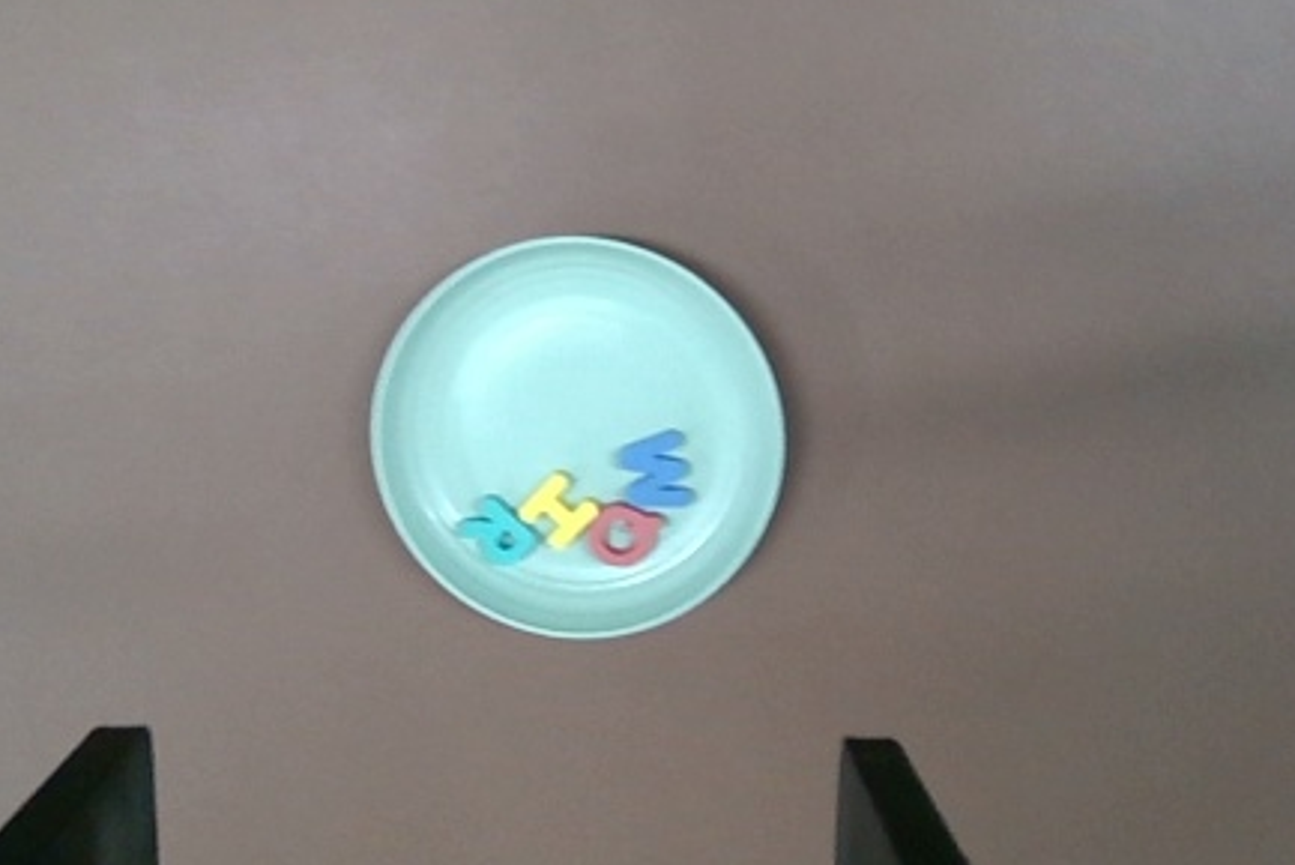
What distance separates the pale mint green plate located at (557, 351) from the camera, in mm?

578 millimeters

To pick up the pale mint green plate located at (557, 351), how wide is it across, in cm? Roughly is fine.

20 centimeters

